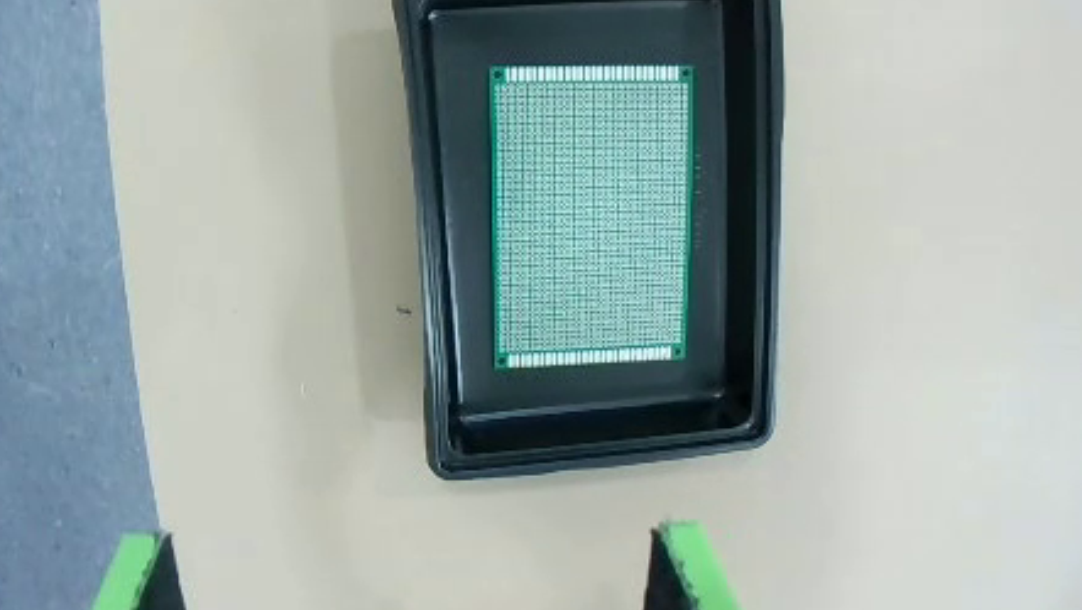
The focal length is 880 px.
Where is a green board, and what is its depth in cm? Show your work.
Position in the image: (591, 172)
Edges: (592, 68), (596, 364)
Apparent size = √((596 - 592)² + (364 - 68)²) = 296 px
Real size ≈ 11.8 cm
Distance from the camera = focal length × real size / apparent size = 880 × 11.8 / 296 = 35.1 cm
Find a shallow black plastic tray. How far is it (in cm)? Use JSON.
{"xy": [693, 8], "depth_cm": 31.5}
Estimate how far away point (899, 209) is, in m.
0.34
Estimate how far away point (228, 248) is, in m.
0.34
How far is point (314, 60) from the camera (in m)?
0.32
